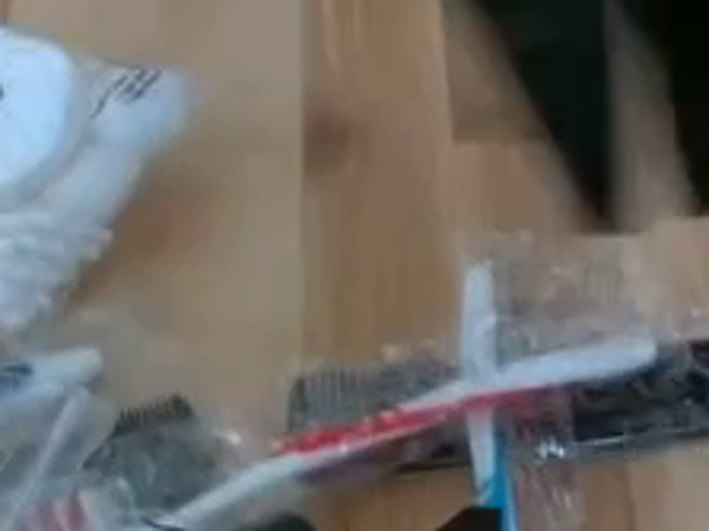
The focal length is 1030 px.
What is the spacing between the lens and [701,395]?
248 mm

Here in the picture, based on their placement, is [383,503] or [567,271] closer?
[383,503]

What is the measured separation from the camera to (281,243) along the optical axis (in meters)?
0.283

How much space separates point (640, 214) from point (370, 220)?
75 mm

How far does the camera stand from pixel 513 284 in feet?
0.892

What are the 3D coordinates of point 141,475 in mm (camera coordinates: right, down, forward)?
(-44, 44, 223)

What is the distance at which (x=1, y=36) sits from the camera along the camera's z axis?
0.940ft

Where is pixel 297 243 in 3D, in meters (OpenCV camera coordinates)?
(-0.014, -0.005, 0.283)

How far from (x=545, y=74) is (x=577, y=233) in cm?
12.1

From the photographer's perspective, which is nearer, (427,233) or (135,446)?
(135,446)

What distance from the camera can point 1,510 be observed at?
0.696ft

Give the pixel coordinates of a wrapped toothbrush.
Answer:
(516, 510)

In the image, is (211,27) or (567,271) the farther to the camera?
(211,27)

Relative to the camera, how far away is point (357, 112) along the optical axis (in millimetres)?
310

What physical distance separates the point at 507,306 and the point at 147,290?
0.092m

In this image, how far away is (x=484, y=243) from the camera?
0.280 m

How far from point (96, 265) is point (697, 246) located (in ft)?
0.524

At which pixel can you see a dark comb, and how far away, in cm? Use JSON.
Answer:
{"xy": [586, 405], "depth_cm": 24.7}

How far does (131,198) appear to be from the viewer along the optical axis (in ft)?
0.964
